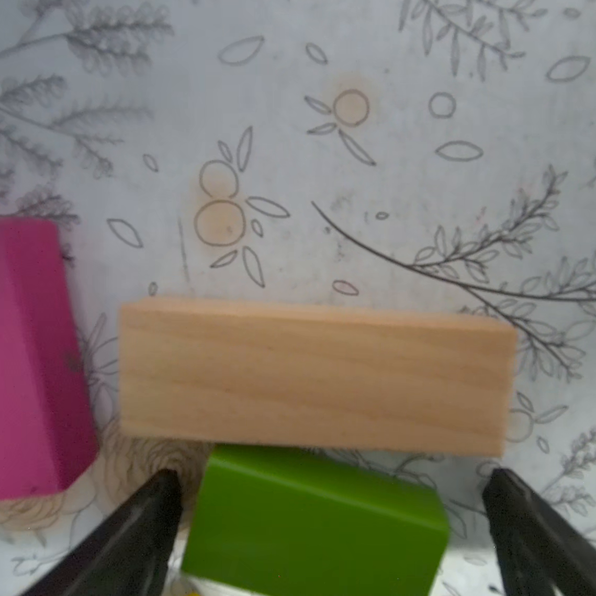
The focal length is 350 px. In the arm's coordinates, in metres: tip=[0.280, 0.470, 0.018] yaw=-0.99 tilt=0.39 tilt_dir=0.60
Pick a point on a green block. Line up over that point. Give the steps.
Green block: at (315, 523)
Where the gripper would land: (336, 489)
Gap right in the image ≈ -0.005 m
Gap up in the image ≈ 0.001 m
Image right, in the arm's axes = (cos(yaw), sin(yaw)) = (cos(-0.99), sin(-0.99)) = (0.549, -0.836)
Image up, in the arm's axes = (-sin(yaw), cos(yaw)) = (0.836, 0.549)
Move = gap right × image right + gap up × image up = -0.005 × (0.549, -0.836) + 0.001 × (0.836, 0.549) = (-0.002, 0.005) m
New position = tip + move = (0.280, 0.470) + (-0.002, 0.005) = (0.278, 0.475) m
Length of the move = √((-0.002)² + 0.005²) = 0.005 m
Lined up before moving (within 0.02 m)? 0.005 < 0.02, so yes
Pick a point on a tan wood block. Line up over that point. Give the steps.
Tan wood block: at (315, 376)
Where the gripper would land: (336, 489)
Gap right in the image ≈ -0.005 m
Gap up in the image ≈ 0.033 m
Image right, in the arm's axes = (cos(yaw), sin(yaw)) = (cos(-0.99), sin(-0.99)) = (0.549, -0.836)
Image up, in the arm's axes = (-sin(yaw), cos(yaw)) = (0.836, 0.549)
Move = gap right × image right + gap up × image up = -0.005 × (0.549, -0.836) + 0.033 × (0.836, 0.549) = (0.025, 0.022) m
New position = tip + move = (0.280, 0.470) + (0.025, 0.022) = (0.305, 0.492) m
Length of the move = √(0.025² + 0.022²) = 0.033 m
Lined up before moving (within 0.02 m)? 0.033 ≥ 0.02, so no
